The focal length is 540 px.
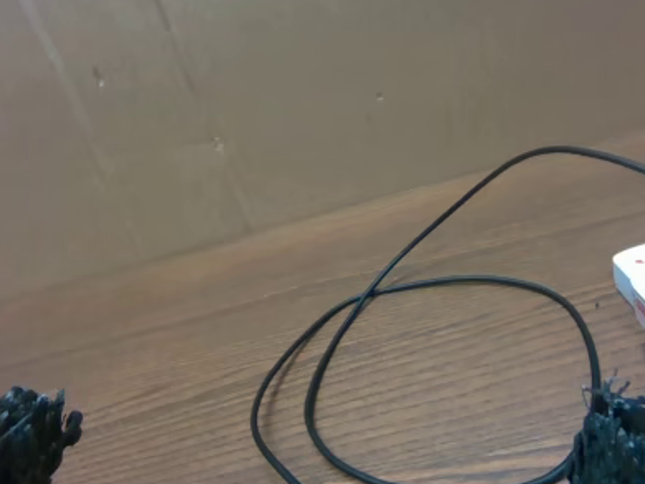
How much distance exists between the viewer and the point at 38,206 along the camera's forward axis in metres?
0.67

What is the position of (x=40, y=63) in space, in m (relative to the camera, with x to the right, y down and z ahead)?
(-0.314, -0.199, 0.589)

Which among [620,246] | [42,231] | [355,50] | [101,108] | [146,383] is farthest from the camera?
[42,231]

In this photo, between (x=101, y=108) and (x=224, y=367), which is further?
(x=101, y=108)

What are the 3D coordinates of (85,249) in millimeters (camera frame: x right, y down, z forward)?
(-306, 9, 695)

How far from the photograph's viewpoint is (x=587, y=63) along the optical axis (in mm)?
555

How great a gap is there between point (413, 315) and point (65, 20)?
479 millimetres

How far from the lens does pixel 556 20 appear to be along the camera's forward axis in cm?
53.8

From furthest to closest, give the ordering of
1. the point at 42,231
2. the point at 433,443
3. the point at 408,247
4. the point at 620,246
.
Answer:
the point at 42,231 > the point at 408,247 > the point at 620,246 > the point at 433,443

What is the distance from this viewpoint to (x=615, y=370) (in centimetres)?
31.5

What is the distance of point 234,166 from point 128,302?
7.70 inches

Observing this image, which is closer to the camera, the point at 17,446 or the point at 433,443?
the point at 17,446

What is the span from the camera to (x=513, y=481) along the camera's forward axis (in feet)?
0.91

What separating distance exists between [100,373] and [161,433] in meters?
0.13

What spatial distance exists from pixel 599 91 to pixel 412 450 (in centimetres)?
45.2

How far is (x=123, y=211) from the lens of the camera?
0.67 m

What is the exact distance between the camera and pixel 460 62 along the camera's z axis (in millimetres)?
563

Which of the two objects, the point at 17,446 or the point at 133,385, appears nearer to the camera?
the point at 17,446

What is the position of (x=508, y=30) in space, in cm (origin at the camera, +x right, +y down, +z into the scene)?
(19.2, -21.9, 54.6)

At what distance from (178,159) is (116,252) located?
0.520 feet

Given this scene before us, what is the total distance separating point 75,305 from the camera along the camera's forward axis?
64.3 centimetres

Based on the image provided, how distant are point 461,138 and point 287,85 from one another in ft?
0.67

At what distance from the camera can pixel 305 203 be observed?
0.65 meters
